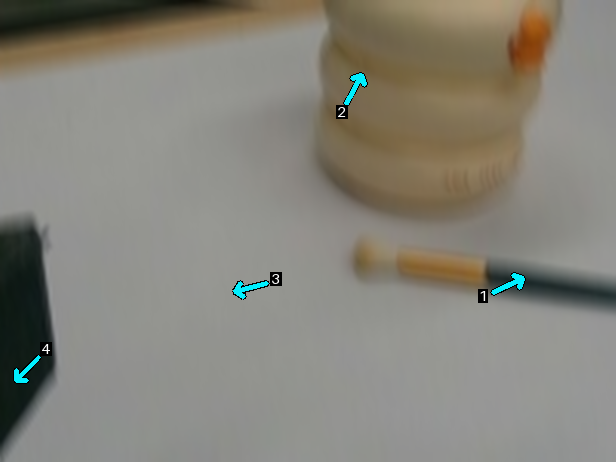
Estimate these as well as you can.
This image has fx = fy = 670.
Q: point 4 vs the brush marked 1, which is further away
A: brush marked 1
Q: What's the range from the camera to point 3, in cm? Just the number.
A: 26.3
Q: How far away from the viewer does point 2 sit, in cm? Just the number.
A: 28.1
